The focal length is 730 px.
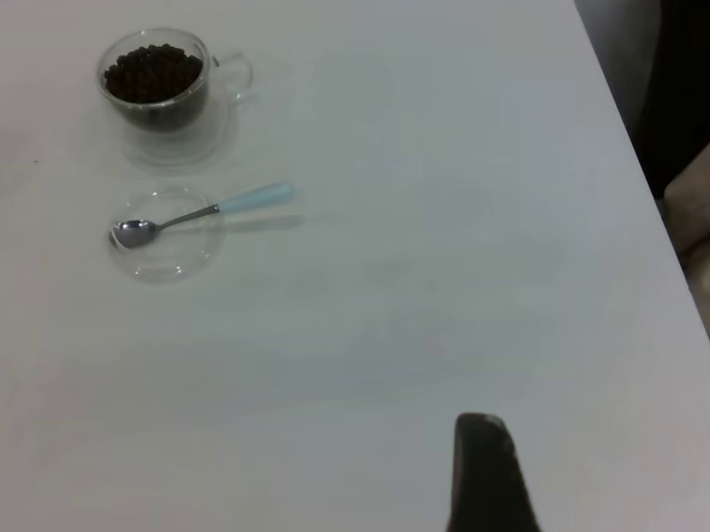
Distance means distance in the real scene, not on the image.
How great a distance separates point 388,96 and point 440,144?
0.070 m

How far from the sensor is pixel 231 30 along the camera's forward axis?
0.691 m

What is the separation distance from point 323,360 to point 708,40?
0.630m

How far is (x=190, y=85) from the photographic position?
0.579m

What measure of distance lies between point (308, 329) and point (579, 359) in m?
0.191

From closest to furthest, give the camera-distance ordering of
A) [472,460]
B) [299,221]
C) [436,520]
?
[472,460] < [436,520] < [299,221]

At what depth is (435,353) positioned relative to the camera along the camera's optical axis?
51.5 centimetres

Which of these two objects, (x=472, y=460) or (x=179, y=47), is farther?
(x=179, y=47)

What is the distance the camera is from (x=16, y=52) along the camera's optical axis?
67.9cm

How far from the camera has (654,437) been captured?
1.586 ft

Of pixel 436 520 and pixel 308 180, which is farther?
pixel 308 180

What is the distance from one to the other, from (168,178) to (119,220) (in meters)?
0.054

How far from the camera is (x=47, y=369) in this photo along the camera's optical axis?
51.3 centimetres

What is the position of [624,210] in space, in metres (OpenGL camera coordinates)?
(0.209, 0.043, -0.578)

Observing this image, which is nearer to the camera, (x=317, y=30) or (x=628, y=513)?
(x=628, y=513)

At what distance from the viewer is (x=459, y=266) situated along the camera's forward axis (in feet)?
1.814

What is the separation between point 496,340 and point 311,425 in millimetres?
144

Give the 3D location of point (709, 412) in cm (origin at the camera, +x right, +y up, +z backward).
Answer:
(23.4, -9.7, -49.3)

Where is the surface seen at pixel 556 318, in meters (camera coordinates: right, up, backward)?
(0.145, -0.038, -0.529)

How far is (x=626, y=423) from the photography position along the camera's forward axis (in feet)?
1.604

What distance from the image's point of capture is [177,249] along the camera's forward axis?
0.564 metres

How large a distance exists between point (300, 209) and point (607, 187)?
24.4 centimetres

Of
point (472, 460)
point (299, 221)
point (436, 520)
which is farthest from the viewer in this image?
point (299, 221)
